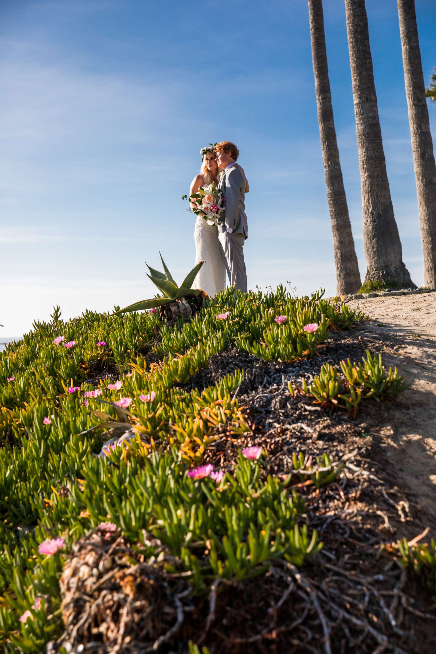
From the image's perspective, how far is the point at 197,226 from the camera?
8391 mm

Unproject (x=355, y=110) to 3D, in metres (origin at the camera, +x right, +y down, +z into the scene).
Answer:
(2.84, -4.47, 9.71)

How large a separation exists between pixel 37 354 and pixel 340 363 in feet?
14.7

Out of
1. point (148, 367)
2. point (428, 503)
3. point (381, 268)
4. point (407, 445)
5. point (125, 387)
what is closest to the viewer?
point (428, 503)

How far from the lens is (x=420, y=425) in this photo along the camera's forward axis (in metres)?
2.85

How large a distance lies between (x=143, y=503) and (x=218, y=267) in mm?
6855

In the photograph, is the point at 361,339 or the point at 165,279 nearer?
the point at 361,339

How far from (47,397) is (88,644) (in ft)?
10.7

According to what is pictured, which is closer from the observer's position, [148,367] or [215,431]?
[215,431]

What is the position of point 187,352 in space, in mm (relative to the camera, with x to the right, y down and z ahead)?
(-275, 227, 4191)

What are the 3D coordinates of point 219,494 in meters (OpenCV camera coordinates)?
(0.01, 0.71, 2.01)

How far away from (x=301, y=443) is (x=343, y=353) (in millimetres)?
1260

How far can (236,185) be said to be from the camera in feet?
24.9

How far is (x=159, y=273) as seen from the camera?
562 centimetres

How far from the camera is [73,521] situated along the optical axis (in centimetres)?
229

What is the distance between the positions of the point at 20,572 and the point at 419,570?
5.74 feet

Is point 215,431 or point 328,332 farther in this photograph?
point 328,332

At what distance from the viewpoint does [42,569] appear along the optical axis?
72.5 inches

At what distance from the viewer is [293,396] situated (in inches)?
119

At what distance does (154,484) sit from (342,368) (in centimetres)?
155

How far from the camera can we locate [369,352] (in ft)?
11.7

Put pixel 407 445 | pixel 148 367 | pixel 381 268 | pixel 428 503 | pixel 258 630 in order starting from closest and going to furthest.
pixel 258 630 → pixel 428 503 → pixel 407 445 → pixel 148 367 → pixel 381 268

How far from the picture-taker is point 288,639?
161 cm
